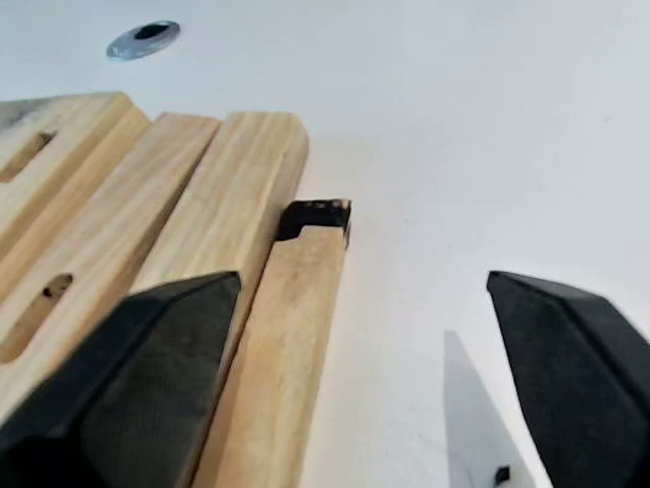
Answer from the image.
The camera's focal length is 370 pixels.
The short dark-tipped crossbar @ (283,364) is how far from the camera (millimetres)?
The depth is 109 millimetres.

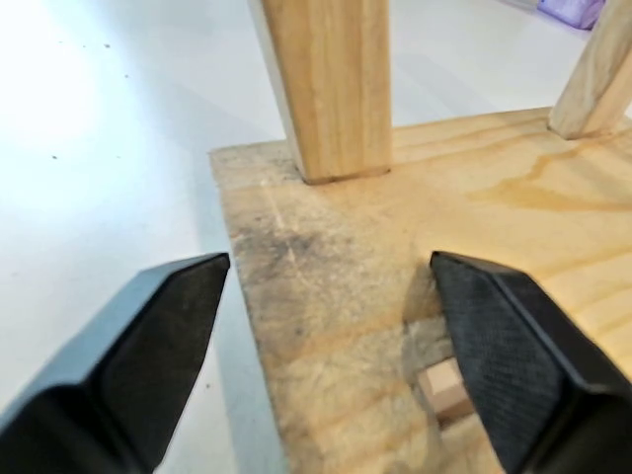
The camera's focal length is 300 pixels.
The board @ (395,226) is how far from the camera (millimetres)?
The depth is 109 millimetres.

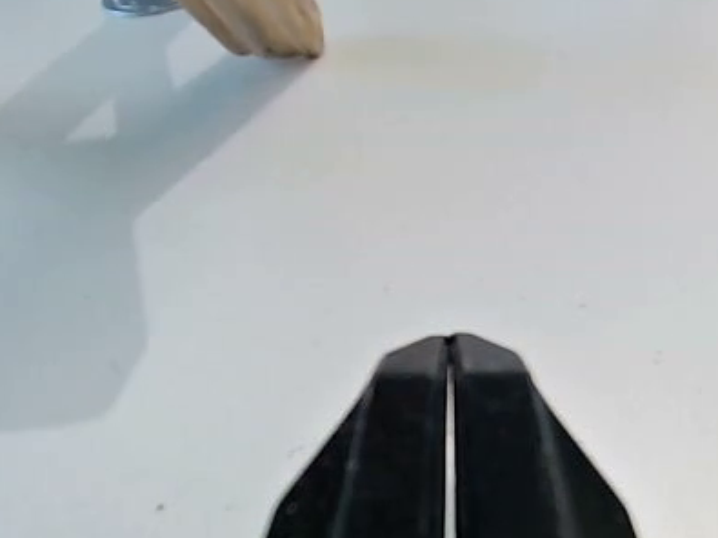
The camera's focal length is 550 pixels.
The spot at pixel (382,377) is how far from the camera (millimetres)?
The depth is 79 millimetres.

